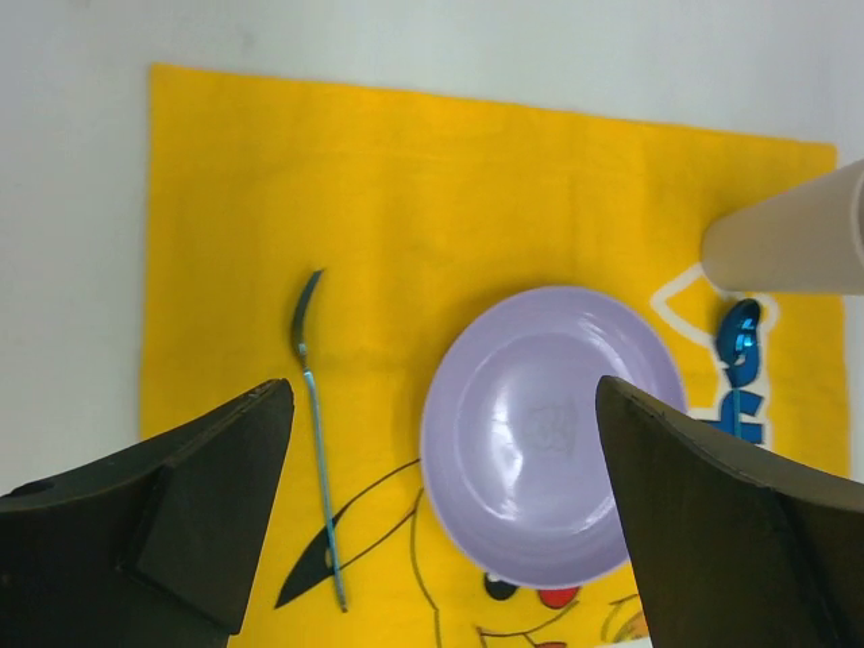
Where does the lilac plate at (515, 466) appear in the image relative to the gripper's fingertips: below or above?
below
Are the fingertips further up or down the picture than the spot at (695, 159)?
down
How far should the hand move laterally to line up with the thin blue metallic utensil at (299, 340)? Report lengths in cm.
left by 8.8
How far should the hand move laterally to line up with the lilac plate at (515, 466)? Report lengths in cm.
right by 5.1
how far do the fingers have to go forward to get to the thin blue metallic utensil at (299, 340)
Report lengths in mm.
119
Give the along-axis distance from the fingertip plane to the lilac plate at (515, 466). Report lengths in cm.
7.8
